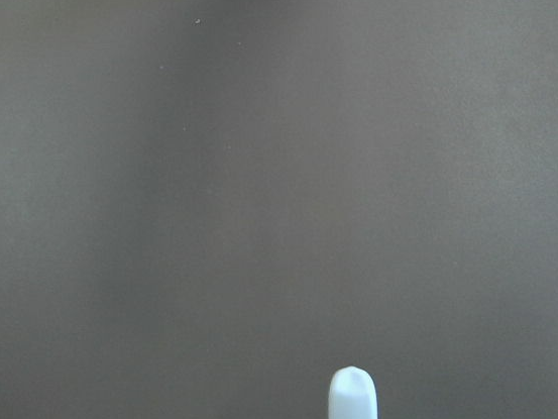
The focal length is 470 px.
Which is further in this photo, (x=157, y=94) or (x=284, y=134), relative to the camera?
(x=157, y=94)

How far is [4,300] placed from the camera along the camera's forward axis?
0.295 meters

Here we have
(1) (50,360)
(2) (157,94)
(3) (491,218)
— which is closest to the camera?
(3) (491,218)

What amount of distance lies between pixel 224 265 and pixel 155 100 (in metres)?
0.136

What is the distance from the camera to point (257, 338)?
0.249 metres

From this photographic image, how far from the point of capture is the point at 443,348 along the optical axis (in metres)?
0.227

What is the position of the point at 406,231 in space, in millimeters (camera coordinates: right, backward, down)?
(69, -253, 12)

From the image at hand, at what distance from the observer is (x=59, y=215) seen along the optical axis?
31.0 cm

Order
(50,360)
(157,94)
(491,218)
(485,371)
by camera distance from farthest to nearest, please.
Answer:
(157,94) > (50,360) > (491,218) > (485,371)

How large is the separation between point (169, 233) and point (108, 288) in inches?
1.92

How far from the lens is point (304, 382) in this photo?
0.236 metres

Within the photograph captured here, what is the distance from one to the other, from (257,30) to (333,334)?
216 mm

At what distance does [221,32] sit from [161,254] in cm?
16.9

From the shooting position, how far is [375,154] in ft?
0.899

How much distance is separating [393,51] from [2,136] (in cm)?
29.0

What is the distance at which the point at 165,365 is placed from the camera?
25.5 centimetres

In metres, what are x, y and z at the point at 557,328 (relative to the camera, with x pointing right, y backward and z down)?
(0.130, -0.219, 0.056)

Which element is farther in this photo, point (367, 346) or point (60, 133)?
point (60, 133)

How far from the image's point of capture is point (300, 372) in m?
0.238

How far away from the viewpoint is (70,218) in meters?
0.308

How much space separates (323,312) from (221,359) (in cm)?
6.0

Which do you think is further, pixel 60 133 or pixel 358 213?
pixel 60 133

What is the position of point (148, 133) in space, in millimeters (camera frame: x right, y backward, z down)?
(-89, -319, -52)
